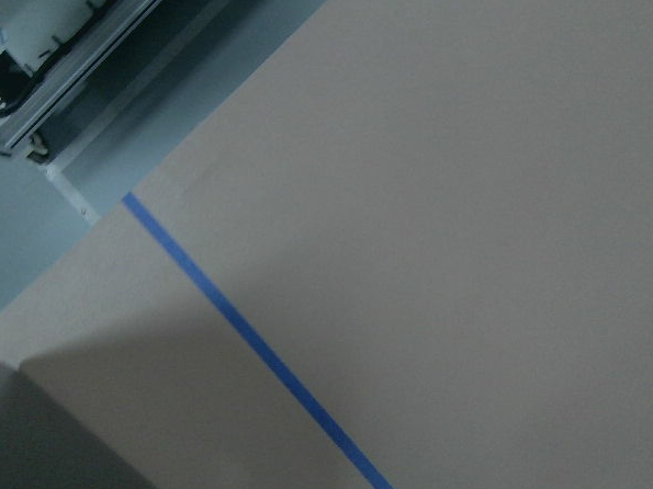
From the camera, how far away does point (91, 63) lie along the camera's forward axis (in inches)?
49.05

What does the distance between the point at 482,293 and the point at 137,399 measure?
252 millimetres

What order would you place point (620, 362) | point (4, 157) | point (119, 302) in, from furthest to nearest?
point (4, 157) > point (119, 302) > point (620, 362)

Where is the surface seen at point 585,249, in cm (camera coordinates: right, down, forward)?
(16.9, 0.3, 33.2)

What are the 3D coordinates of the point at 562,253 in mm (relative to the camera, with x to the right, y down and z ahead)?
(155, 6, 334)

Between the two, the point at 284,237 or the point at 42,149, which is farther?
the point at 42,149

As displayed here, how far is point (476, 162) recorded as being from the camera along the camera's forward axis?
1.113ft

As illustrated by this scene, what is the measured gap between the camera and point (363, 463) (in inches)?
13.75

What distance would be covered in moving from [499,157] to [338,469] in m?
0.238

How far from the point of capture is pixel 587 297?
1.091 ft

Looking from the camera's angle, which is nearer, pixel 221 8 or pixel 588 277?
pixel 588 277

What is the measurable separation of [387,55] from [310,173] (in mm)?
96

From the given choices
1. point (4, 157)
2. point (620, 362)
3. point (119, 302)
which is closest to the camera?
point (620, 362)

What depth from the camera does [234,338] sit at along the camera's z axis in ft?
1.174

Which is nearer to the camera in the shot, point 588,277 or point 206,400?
point 588,277

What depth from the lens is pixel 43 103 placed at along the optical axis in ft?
4.063

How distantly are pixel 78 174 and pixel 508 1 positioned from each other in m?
1.247

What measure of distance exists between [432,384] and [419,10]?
0.829 feet

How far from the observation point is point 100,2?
4.015 ft

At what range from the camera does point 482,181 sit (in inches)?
13.35

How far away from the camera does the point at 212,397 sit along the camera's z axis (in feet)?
1.179

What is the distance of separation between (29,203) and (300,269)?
4.115ft

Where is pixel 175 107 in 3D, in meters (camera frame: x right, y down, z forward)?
(-0.384, -0.346, 1.288)
